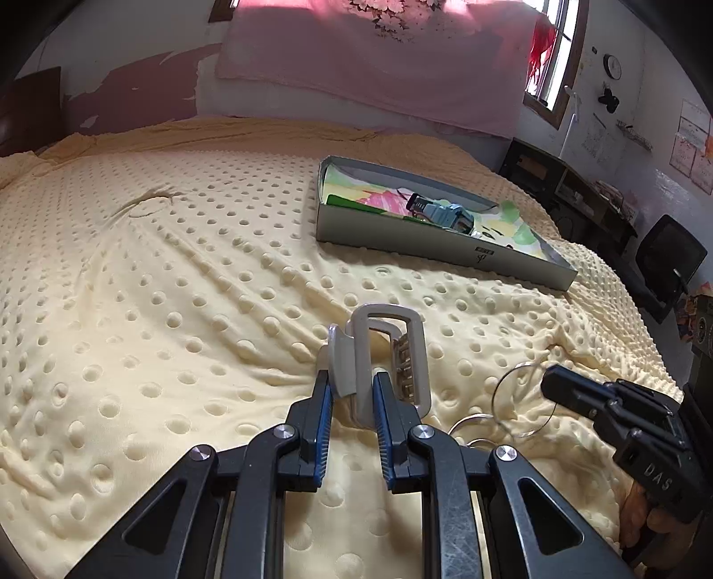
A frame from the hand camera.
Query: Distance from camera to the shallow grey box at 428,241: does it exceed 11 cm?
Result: yes
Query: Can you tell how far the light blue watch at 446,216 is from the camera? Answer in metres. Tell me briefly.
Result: The light blue watch at 446,216 is at a depth of 0.262 m.
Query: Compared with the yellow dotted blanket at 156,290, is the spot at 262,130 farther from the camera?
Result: yes
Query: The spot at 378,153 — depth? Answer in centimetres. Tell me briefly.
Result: Along the camera's viewing axis, the spot at 378,153 is 82.1 cm out.
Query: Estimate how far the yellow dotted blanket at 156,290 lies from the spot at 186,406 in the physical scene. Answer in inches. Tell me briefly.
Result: The distance from the spot at 186,406 to the yellow dotted blanket at 156,290 is 3.7 in.
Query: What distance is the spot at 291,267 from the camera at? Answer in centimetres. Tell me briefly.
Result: The camera sees the spot at 291,267 at a depth of 19.1 cm.
